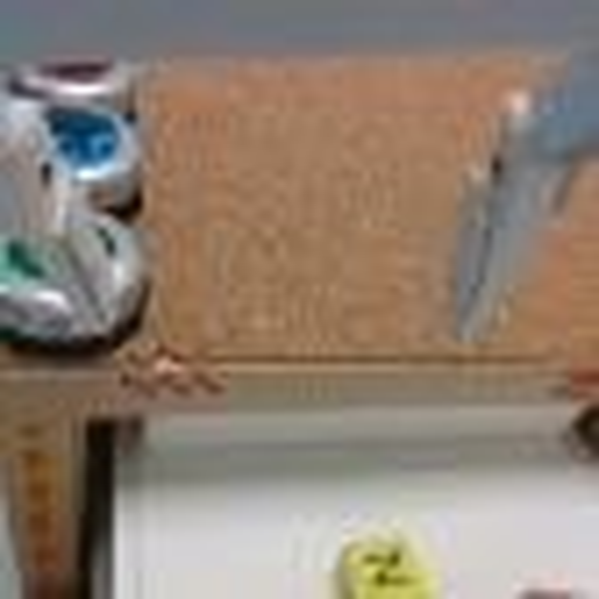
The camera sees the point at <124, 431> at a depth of 432 mm.
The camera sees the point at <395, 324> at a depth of 384 mm.
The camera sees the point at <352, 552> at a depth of 374 mm.
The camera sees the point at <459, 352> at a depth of 378 mm.
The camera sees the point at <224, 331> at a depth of 359 mm.
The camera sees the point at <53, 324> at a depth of 314 mm.
